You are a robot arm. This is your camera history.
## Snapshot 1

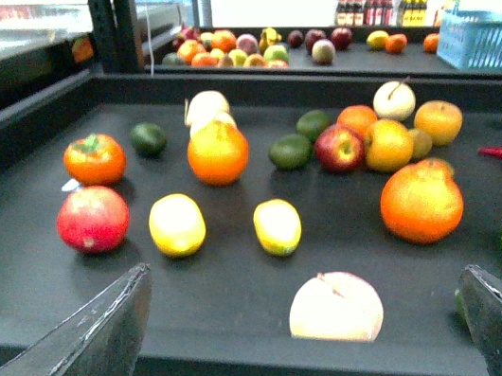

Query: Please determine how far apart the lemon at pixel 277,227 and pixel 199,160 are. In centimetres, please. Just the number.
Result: 20.5
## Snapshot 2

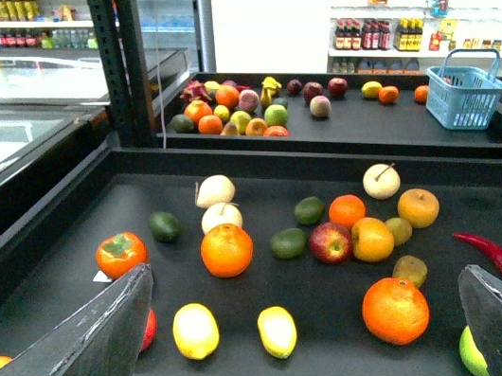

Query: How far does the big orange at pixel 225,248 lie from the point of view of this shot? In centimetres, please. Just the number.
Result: 67.3
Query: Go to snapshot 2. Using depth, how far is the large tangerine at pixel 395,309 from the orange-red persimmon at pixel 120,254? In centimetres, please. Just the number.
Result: 47.4
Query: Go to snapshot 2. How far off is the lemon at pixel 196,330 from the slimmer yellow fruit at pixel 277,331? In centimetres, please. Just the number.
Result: 12.0
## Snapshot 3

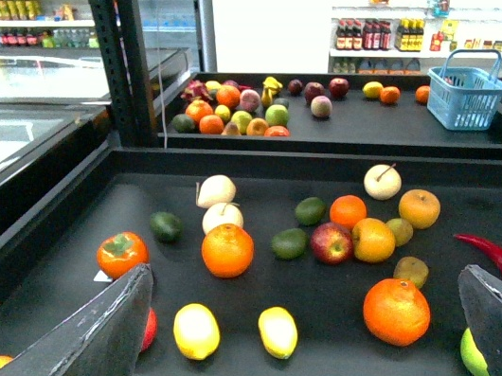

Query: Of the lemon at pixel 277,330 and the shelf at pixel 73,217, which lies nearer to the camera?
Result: lemon
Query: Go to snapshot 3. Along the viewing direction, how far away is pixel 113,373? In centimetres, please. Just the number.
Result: 8.3
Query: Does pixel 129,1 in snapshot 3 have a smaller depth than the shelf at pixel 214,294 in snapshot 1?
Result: No.
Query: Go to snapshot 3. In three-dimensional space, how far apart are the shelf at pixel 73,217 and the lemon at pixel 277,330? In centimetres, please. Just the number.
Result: 57.2
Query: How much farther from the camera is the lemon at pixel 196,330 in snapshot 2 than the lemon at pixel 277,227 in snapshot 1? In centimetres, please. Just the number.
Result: 9.7
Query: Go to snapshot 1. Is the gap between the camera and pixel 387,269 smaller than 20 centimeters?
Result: No.
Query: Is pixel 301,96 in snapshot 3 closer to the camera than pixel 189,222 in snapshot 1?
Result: No.
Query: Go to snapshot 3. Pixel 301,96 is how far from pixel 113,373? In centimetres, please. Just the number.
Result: 163.9
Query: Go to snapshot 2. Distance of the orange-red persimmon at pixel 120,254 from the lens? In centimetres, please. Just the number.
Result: 68.9
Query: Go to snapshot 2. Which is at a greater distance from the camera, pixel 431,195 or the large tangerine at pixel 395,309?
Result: pixel 431,195
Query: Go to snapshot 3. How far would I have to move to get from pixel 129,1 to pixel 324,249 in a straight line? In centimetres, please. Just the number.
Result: 73.0
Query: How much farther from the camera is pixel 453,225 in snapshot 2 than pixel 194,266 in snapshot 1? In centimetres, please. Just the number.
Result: 35.9
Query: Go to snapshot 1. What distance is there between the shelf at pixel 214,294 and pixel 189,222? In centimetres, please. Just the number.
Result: 9.1
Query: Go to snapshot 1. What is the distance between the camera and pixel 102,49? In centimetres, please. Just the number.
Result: 106.4
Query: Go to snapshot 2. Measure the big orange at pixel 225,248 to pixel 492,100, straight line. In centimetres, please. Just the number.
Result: 111.1
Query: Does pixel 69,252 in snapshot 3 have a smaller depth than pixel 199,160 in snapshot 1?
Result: No.
